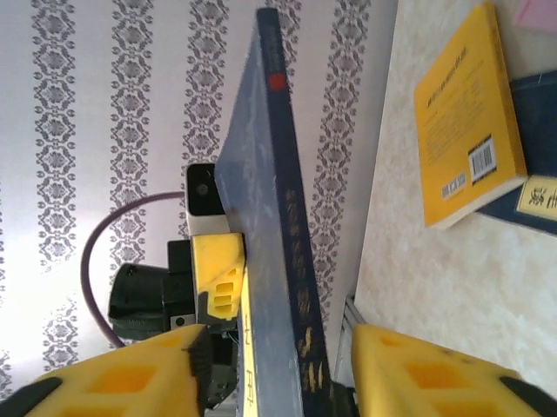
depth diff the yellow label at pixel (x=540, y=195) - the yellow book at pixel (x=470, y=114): -0.075 meters.
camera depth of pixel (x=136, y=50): 0.626 meters.
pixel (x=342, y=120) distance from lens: 0.688 meters.
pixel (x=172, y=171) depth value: 0.675 meters.
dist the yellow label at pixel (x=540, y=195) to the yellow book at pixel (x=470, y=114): 0.116 meters.
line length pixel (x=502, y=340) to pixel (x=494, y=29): 0.303 meters.
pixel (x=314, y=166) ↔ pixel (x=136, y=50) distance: 0.401 meters.
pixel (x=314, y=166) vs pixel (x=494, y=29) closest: Pixel (x=494, y=29).
